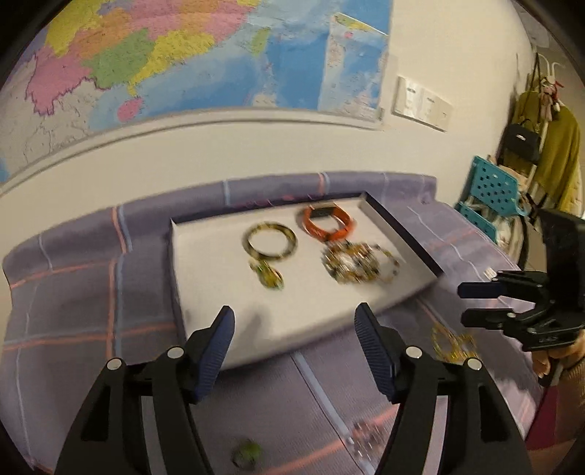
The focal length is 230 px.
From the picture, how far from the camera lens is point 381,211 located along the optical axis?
32.8cm

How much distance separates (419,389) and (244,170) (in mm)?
340

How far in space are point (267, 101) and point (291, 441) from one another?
1.264ft

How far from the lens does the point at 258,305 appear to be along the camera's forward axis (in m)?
0.211

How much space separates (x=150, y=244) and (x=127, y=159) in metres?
0.127

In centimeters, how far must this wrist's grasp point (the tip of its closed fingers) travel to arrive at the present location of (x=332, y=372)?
8.9

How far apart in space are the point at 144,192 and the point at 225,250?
0.162 meters

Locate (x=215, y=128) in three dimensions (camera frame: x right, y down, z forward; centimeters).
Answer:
(-10.8, -17.1, 26.3)

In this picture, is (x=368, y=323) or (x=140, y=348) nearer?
(x=368, y=323)

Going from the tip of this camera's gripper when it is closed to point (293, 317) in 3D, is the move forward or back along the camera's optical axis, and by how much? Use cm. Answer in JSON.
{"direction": "forward", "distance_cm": 7.7}

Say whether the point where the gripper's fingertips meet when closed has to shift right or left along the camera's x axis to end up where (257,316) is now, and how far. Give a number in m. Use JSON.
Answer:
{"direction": "left", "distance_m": 0.033}

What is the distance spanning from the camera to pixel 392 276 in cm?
26.4

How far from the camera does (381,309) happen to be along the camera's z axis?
0.198 m

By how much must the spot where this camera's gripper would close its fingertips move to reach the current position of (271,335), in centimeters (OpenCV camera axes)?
(-1.9, 4.1, 6.1)

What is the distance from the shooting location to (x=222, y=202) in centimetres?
31.4

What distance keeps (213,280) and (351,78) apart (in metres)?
0.373

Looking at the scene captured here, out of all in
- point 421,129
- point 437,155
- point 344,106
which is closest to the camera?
point 344,106

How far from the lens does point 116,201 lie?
249 mm

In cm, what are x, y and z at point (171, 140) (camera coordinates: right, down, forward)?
(-16.4, -15.2, 24.3)

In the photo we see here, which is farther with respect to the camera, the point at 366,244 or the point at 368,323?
the point at 366,244

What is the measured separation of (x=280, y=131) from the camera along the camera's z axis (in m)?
0.308

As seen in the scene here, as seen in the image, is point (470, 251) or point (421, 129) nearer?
point (470, 251)

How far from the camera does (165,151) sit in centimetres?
24.8

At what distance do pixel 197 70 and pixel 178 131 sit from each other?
0.289 feet

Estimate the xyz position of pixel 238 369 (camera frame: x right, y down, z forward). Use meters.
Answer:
(-0.046, 0.098, 0.165)

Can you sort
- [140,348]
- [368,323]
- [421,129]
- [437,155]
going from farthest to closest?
[437,155] → [421,129] → [140,348] → [368,323]

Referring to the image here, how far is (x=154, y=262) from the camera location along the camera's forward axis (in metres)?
0.232
